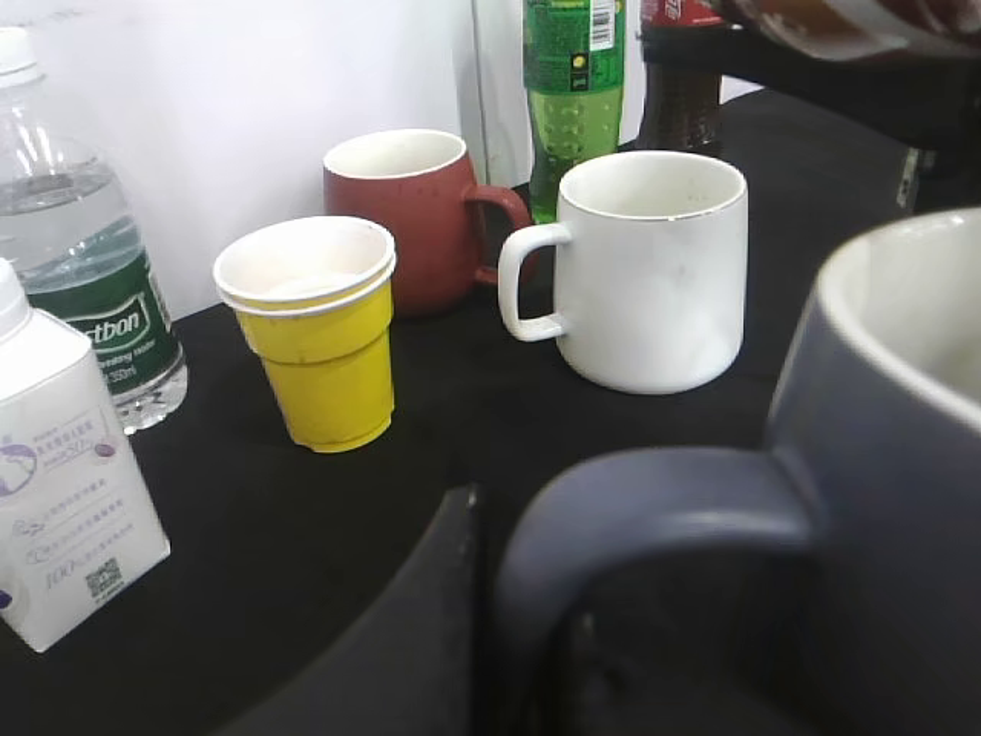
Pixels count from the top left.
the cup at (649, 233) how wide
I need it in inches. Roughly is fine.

4

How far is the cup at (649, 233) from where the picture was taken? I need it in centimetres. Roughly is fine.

30

